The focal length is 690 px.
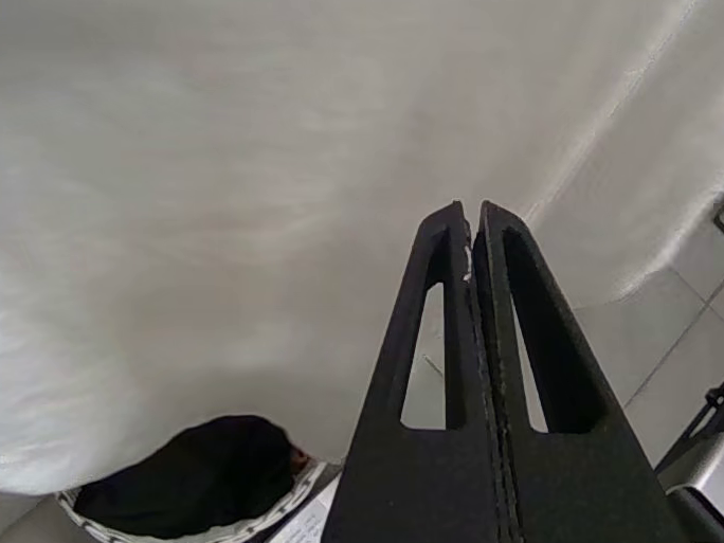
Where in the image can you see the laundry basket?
(155,542)

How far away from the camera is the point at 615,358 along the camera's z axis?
1.31 meters

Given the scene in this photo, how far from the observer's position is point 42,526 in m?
1.07

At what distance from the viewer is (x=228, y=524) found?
0.86 m

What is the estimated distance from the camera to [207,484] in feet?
2.81

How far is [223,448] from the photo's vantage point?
876mm
